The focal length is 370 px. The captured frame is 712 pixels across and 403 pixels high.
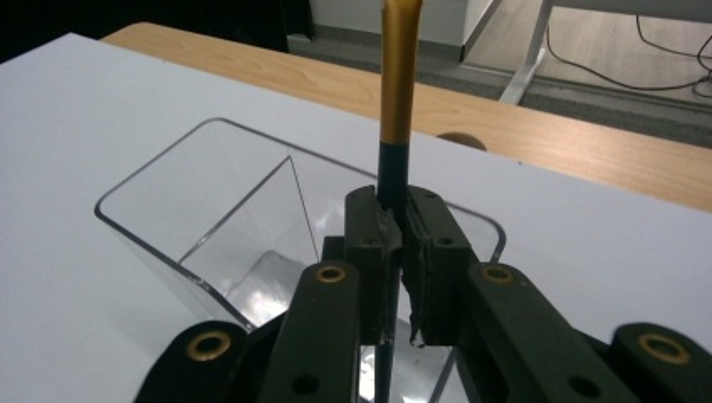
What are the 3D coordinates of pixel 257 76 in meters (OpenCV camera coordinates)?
(-0.114, -0.145, 0.424)

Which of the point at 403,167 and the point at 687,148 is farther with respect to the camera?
the point at 687,148

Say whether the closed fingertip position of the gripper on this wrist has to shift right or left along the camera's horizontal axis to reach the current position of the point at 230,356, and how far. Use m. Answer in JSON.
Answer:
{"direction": "left", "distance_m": 0.028}

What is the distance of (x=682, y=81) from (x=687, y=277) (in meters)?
1.702

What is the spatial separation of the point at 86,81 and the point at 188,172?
360mm

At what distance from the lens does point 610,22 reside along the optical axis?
1.753 m

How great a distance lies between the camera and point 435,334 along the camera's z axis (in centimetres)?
8.0

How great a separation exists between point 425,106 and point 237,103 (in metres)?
0.182

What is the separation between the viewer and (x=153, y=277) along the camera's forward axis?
22.8 cm

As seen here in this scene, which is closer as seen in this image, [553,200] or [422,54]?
[553,200]

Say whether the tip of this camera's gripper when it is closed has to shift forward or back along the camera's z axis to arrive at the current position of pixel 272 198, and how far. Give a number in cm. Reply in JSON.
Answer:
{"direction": "forward", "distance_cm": 3.1}

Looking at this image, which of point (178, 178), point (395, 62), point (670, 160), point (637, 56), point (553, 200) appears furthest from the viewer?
point (637, 56)

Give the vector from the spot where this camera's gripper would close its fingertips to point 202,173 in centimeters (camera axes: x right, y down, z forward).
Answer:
(-7.6, -1.9, 4.7)

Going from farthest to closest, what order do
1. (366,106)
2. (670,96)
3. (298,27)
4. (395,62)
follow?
(298,27) > (670,96) > (366,106) > (395,62)

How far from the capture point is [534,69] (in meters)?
1.510

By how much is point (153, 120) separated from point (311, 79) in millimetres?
168

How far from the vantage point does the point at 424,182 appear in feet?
0.860

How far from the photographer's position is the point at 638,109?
1.325 meters

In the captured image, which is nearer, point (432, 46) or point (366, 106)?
point (366, 106)

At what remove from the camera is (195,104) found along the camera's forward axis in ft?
1.165

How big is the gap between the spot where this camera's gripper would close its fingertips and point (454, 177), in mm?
164

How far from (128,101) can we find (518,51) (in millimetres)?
1712

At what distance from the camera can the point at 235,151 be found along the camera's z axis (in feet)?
0.532

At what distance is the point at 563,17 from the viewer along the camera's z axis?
5.963 feet

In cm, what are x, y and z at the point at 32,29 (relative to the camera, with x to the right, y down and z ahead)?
(-71.9, -38.3, 81.1)

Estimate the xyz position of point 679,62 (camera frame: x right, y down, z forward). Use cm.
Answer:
(132.8, -56.7, 148.9)

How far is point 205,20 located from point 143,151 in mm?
1168
